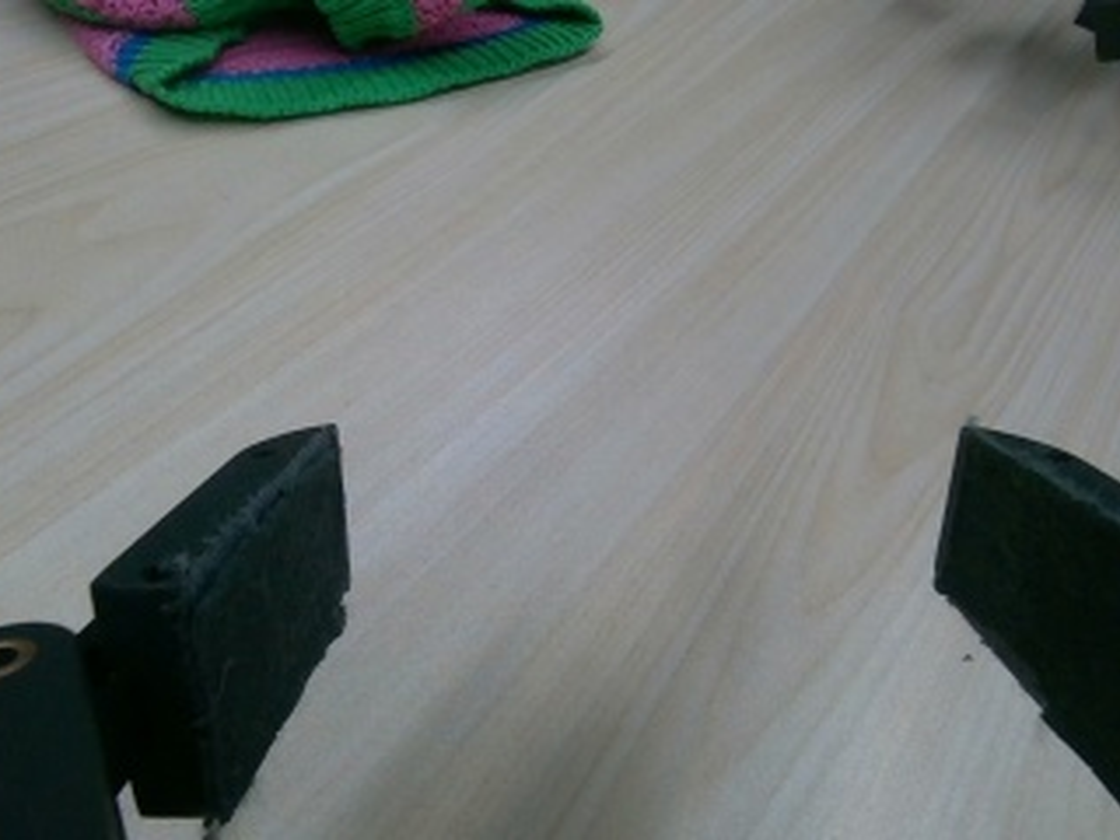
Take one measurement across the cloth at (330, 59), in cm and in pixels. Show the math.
Actual size ≈ 14.5 cm
Endpoints: (89, 59), (568, 59)
Apparent size = 568 - 89 = 479 px
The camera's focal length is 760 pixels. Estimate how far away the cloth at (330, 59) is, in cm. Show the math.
Depth = focal length · actual size / apparent size = 760 · 14.5 / 479 = 23.0 cm
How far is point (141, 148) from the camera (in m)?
0.200
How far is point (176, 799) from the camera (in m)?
0.066
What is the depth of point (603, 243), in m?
0.210
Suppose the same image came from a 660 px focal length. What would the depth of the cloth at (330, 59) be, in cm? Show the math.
Depth = focal length · actual size / apparent size = 660 · 14.5 / 479 = 20.0 cm
